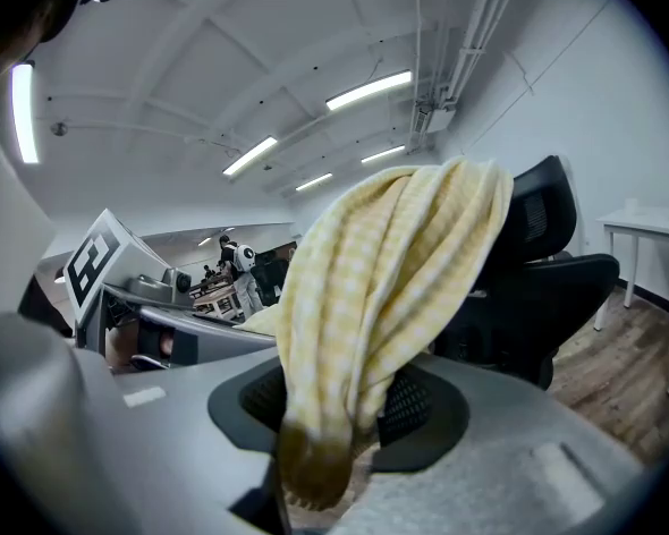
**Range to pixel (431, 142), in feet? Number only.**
12.9

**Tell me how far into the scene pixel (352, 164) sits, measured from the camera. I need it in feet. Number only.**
15.7

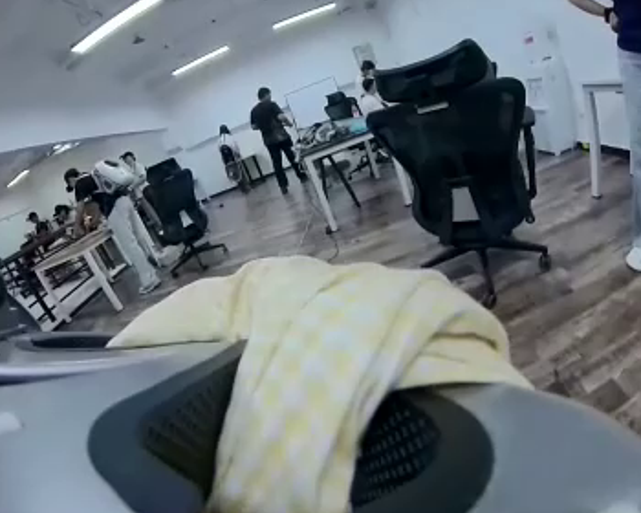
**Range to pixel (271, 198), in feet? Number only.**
14.2

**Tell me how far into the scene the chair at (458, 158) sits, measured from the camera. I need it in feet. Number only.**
2.9

